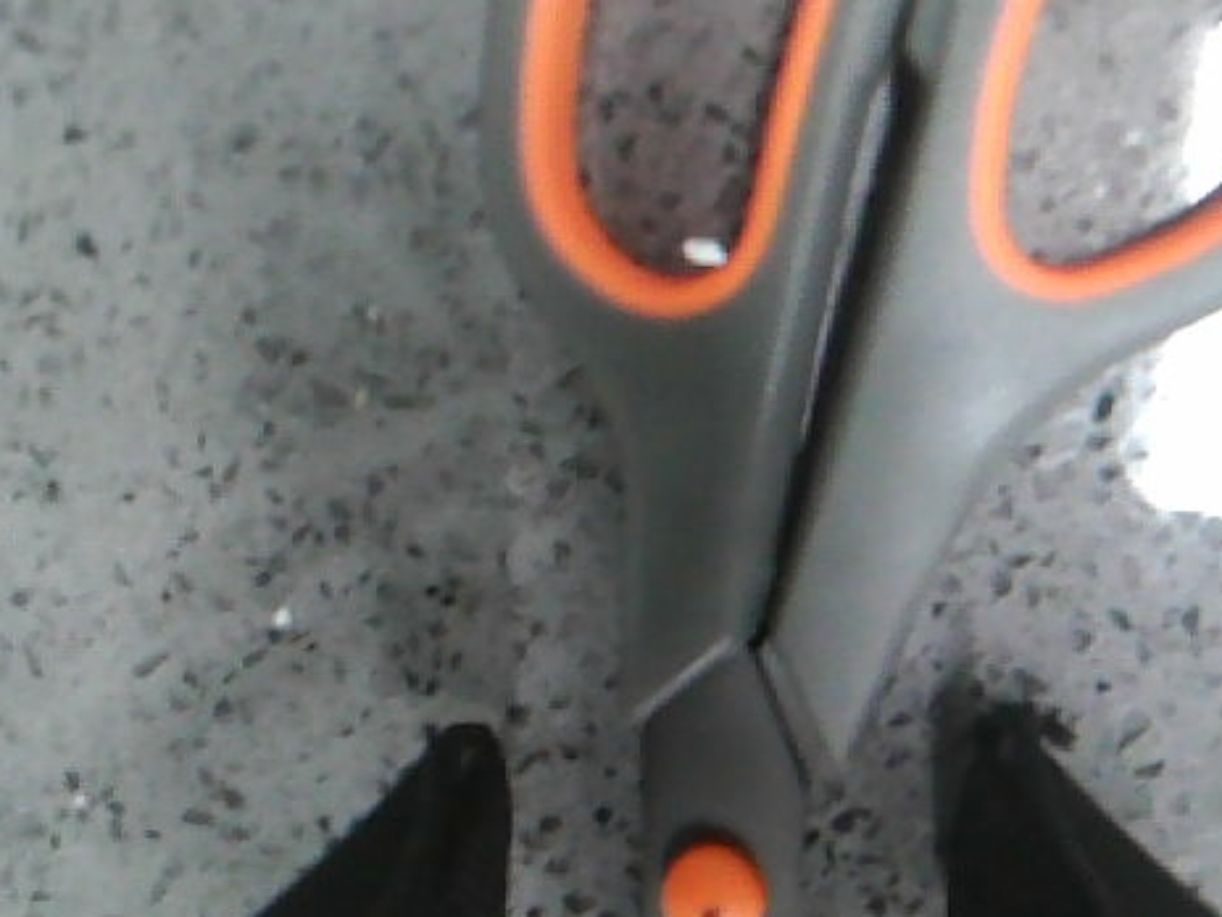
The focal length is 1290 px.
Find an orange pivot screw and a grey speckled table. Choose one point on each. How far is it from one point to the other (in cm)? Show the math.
Orange pivot screw: pixel (715, 891), depth ≈ 12.4 cm
Grey speckled table: pixel (212, 401), depth ≈ 13.1 cm
Offset across the image ≈ 6.9 cm
Depth offset = 13.1 − 12.4 = 0.7 cm
Total distance = √(offset across the image² + depth offset²) = √(6.9² + 0.7²) = 6.9 cm
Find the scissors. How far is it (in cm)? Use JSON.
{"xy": [788, 401], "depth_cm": 11.7}
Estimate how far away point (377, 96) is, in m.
0.12
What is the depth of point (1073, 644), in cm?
12.4
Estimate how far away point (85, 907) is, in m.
0.14
